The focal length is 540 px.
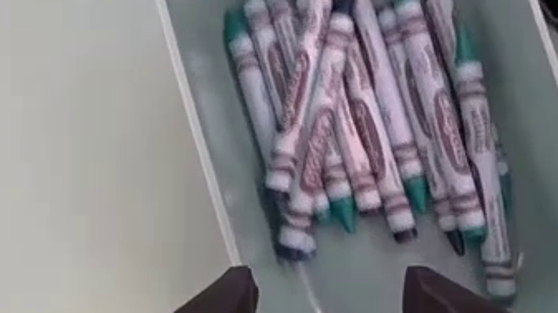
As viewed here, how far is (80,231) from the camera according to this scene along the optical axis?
19.1cm

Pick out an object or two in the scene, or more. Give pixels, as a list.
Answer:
- clear tray (192,95)

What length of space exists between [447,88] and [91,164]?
12.7 centimetres

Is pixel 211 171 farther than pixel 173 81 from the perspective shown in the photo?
No

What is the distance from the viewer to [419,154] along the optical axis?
181mm

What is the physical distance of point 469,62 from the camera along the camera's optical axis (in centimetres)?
17.4

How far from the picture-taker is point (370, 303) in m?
0.180

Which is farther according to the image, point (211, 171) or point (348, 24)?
point (348, 24)

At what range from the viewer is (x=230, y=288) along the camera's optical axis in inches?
3.64

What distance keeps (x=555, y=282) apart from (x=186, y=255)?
0.401 feet

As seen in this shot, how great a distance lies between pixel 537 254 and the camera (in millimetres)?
174

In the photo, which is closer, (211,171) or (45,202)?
(211,171)

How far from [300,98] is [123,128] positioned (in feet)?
0.223

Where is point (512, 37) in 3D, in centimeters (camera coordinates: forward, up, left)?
(16.5, 3.6, -7.1)

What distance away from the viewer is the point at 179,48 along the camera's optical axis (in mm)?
135

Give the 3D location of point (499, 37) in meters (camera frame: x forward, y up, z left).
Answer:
(0.171, 0.037, -0.069)

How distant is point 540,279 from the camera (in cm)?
17.1

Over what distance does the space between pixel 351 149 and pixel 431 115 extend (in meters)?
0.028
